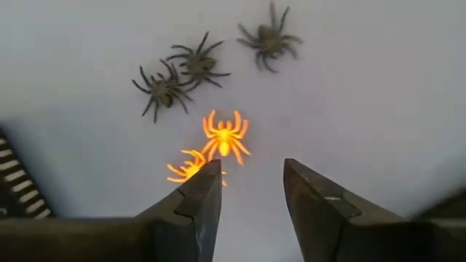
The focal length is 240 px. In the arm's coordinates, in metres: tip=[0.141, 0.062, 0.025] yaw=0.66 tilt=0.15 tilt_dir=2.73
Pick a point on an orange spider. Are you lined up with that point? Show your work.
Orange spider: at (226, 137)
Spot straight below the gripper: (254, 149)
Offset right in the picture ≈ -0.017 m
Offset up in the picture ≈ 0.008 m
Picture right, in the arm's axes = (cos(yaw), sin(yaw)) = (cos(0.66), sin(0.66)) = (0.790, 0.613)
Picture up, in the arm's axes = (-sin(yaw), cos(yaw)) = (-0.613, 0.790)
Move = offset right · picture right + offset up · picture up = -0.017 · (0.790, 0.613) + 0.008 · (-0.613, 0.790) = (-0.018, -0.004) m
Goal = tip + move = (0.141, 0.062) + (-0.018, -0.004) = (0.123, 0.058) m
Distance to move = √((-0.018)² + (-0.004)²) = 0.018 m
Lined up (within 0.02 m)? 0.018 < 0.02, so yes
